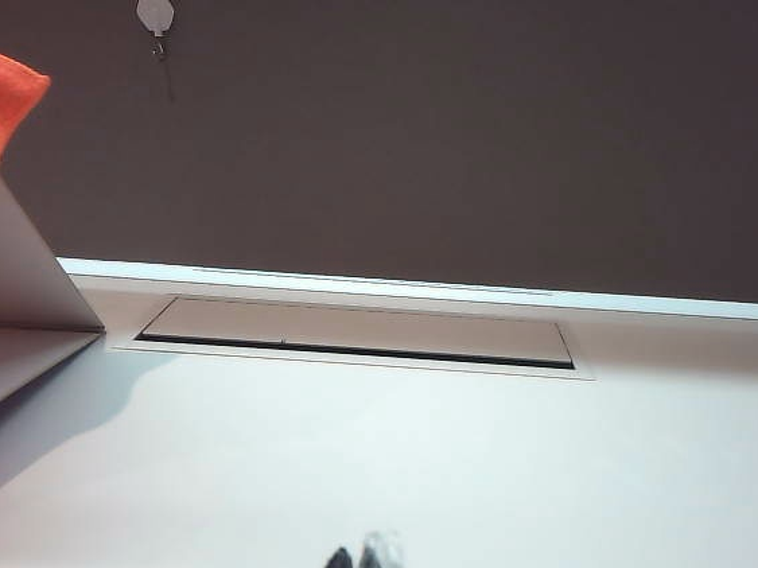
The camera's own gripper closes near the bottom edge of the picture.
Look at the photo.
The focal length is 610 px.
1. How far do I shift left or right to line up with the cloth at (4, 94)?
I'd say 21.6 centimeters to the left.
2. What advance is still needed to bring the fingertips level with the cloth at (4, 94)?
Approx. 27.5 centimeters.
3. How far above or below the gripper's pointing line does the cloth at (4, 94) sit in the in-hand camera?
Should be 1.4 centimeters up.
